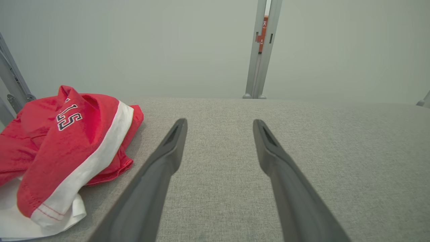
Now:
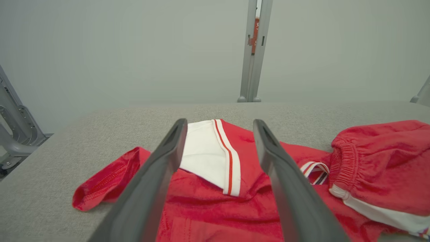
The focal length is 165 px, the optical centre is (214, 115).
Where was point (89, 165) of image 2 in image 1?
hidden
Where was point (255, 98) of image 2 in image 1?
[260, 96]
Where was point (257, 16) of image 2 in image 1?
[266, 14]
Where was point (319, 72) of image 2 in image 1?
[326, 72]
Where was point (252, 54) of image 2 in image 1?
[259, 53]
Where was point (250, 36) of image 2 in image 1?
[258, 33]
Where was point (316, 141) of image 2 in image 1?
[322, 138]
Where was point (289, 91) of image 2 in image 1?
[295, 90]
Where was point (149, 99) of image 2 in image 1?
[155, 93]
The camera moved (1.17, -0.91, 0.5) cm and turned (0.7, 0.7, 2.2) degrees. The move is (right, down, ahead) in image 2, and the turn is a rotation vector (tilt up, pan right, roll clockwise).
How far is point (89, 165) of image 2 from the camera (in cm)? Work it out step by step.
Match in image 1: hidden, so can't triangulate
Estimated depth ~ 25.2 cm
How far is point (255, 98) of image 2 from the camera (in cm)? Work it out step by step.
Match in image 1: (260, 96)
Lens distortion: small
With the camera's turn undone = (260, 96) rotated by (-0.7, -0.7, -2.2) degrees = (257, 96)
Parallax in x = 257 - 255 = 2 px, too small to triangulate
Estimated depth ~ 76.6 cm
